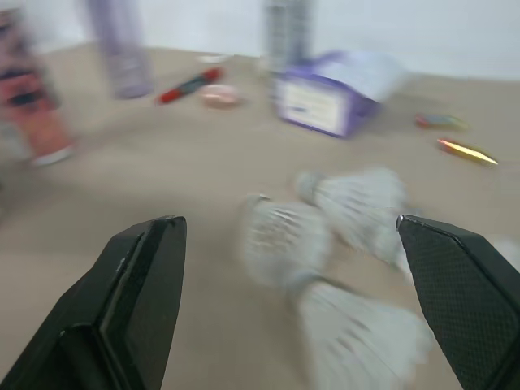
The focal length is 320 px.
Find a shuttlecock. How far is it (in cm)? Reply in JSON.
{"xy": [288, 236], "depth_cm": 21.1}
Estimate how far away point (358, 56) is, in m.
0.38
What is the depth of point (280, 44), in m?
0.40
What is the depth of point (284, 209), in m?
0.23
